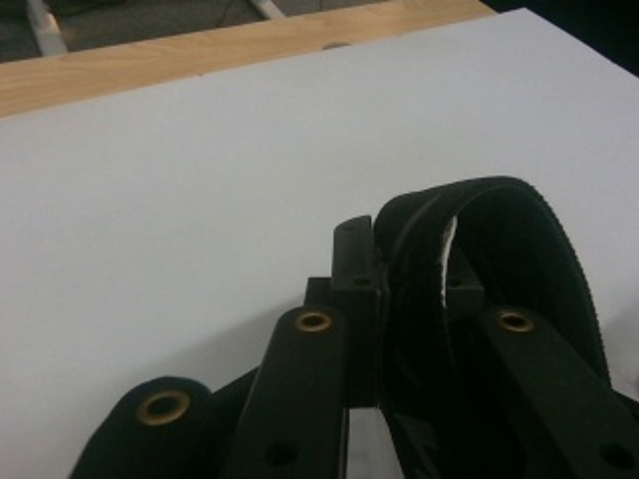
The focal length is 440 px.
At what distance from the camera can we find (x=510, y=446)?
0.060m

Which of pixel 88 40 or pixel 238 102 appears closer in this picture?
pixel 238 102

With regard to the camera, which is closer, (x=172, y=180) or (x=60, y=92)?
(x=172, y=180)

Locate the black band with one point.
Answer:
[514,248]

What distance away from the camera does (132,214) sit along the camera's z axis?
0.825 ft

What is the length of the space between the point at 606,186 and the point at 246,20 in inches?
62.70

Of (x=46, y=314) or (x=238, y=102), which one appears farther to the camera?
(x=238, y=102)

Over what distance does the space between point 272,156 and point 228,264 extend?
9.0 centimetres

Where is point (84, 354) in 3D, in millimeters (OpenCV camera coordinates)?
(-105, 51, 200)

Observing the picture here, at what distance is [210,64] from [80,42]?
1316mm

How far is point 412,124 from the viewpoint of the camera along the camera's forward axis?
33.3 centimetres

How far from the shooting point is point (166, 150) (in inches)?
11.25

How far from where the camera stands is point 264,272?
23.6 cm

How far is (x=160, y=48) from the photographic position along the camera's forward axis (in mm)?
392

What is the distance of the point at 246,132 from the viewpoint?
0.999 feet

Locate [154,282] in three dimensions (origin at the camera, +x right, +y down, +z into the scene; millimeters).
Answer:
(-83, 22, 226)

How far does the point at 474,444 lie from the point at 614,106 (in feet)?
1.427

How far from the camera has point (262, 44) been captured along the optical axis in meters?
0.417
